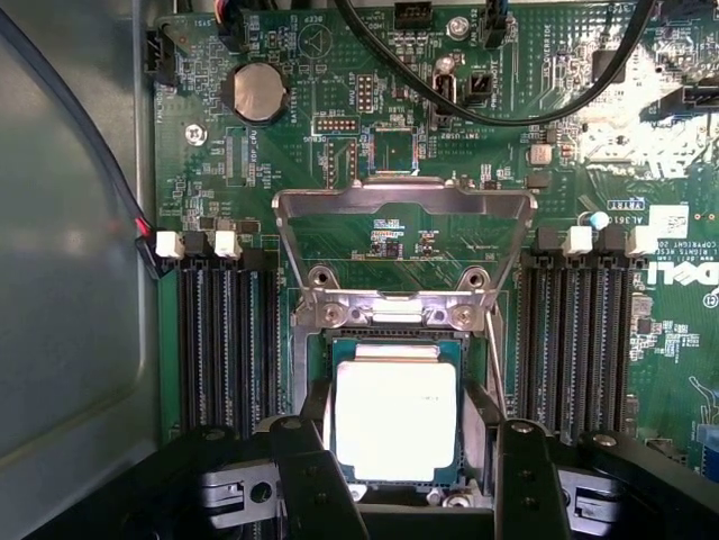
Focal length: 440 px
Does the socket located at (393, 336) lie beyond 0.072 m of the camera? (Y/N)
Y
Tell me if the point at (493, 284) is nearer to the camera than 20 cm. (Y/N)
Y
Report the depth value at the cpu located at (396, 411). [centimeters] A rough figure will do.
around 15 cm
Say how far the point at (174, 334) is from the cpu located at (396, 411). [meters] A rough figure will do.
around 0.09 m
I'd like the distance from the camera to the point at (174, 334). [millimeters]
around 168 mm
